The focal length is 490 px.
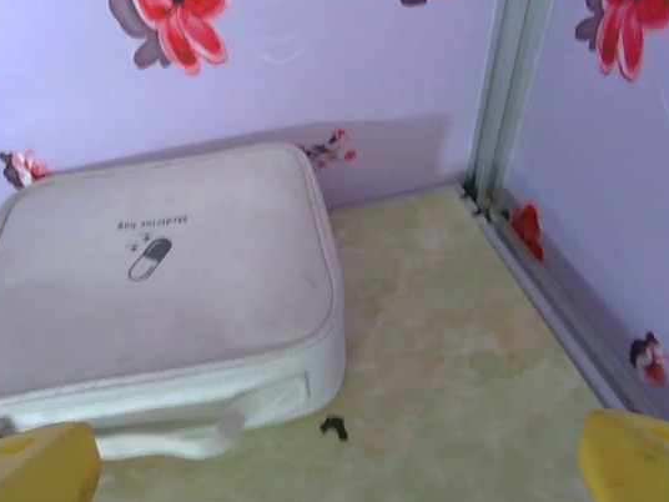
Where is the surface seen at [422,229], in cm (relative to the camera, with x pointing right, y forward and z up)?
(8.6, 47.7, 2.1)

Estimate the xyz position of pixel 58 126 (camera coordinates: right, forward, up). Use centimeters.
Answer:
(-22.9, 39.5, 10.3)

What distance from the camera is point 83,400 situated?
0.272 m

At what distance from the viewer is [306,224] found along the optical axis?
355 millimetres

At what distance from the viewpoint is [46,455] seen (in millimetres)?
79

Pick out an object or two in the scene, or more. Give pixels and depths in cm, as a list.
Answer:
- white square case [151,287]: 32.1 cm

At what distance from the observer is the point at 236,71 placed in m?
0.405

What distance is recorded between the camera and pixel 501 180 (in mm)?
528

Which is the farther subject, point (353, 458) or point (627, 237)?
point (627, 237)

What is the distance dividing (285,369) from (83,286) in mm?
151

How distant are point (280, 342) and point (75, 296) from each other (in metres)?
0.146

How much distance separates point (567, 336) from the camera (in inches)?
15.42

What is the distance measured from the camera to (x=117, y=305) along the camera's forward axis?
1.024ft

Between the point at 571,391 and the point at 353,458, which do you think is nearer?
the point at 353,458

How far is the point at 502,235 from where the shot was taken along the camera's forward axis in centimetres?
50.4

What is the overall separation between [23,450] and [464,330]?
354 mm

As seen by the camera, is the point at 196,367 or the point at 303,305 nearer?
the point at 196,367

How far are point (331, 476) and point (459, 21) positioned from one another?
0.384 meters
